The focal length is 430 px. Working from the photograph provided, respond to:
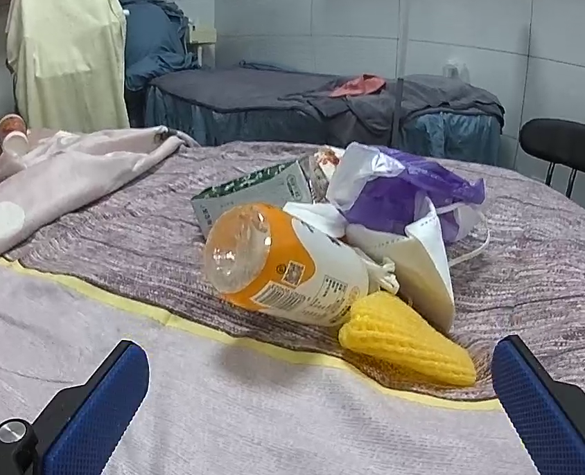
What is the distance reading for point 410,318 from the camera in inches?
10.49

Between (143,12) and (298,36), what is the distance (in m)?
1.013

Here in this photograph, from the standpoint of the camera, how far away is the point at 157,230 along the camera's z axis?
0.460 metres

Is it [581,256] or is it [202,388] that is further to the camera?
[581,256]

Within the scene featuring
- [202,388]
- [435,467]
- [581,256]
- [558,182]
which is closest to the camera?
[435,467]

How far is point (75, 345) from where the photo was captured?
27.2 cm

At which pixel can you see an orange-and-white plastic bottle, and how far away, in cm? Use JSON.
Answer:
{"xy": [283, 266], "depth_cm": 22.3}

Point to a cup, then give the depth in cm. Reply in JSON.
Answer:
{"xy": [13, 135], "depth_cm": 79.6}

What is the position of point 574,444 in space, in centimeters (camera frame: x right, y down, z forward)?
(5.3, 4.1, 6.2)

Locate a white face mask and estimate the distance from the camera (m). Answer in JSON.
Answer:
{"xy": [425, 263], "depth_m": 0.293}

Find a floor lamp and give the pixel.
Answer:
[403, 30]

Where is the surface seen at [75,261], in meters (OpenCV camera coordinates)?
(-0.225, 0.026, 0.399)

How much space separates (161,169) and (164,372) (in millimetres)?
514

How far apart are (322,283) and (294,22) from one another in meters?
2.192

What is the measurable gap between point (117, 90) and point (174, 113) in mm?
344

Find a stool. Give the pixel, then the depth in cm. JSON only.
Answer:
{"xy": [568, 149], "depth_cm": 95.9}

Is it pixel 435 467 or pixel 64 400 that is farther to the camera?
pixel 435 467

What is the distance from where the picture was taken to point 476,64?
132.0 centimetres

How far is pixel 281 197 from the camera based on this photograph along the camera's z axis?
0.386 m

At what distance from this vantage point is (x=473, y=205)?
1.201 ft

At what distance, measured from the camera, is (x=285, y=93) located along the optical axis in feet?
3.926

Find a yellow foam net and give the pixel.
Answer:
[408,343]

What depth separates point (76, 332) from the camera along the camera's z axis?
0.936ft
